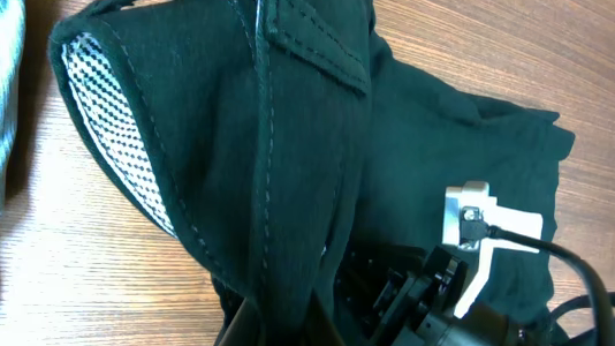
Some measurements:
Hey, which is nearer the camera, the surface at (532, 258) or the surface at (43, 261)?
Answer:
That would be the surface at (43, 261).
i need the depth for the surface at (568, 163)
Report lengths in centimeters.
Answer:
Maybe 42.6 cm.
What is the distance between the camera and the surface at (487, 231) (centimeters)?
Answer:
22.5 cm or so.
What's the depth to the surface at (71, 158) (centimeters)?
Answer:
It's roughly 23.8 cm from the lens.
Where along the depth axis is the surface at (380, 246), counting from the camera (centimeters)?
Answer:
Depth: 27.5 cm.
